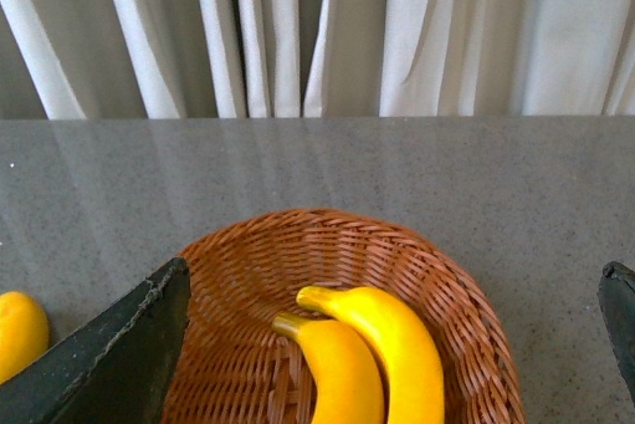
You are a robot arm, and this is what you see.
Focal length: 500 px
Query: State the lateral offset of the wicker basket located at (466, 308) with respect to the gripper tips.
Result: right by 6.2 centimeters
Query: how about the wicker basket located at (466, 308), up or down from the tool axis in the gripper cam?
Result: down
